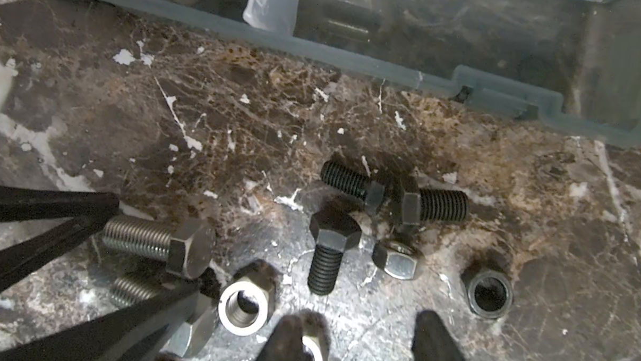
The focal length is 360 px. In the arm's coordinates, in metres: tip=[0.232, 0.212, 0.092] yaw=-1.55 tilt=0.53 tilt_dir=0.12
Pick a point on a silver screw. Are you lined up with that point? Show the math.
Silver screw: pixel (158, 243)
Spot straight below the gripper: (368, 257)
Offset right in the image ≈ -0.097 m
Offset up in the image ≈ 0.006 m
Image right, in the arm's axes = (cos(yaw), sin(yaw)) = (cos(-1.55), sin(-1.55)) = (0.021, -1.000)
Image up, in the arm's axes = (-sin(yaw), cos(yaw)) = (1.000, 0.021)
Move = offset right × image right + offset up × image up = -0.097 × (0.021, -1.000) + 0.006 × (1.000, 0.021) = (0.004, 0.097) m
Target = tip + move = (0.232, 0.212) + (0.004, 0.097) = (0.236, 0.309) m
Length of the move = √(0.004² + 0.097²) = 0.097 m
Lined up (within 0.02 m)? 0.097 ≥ 0.02, so no
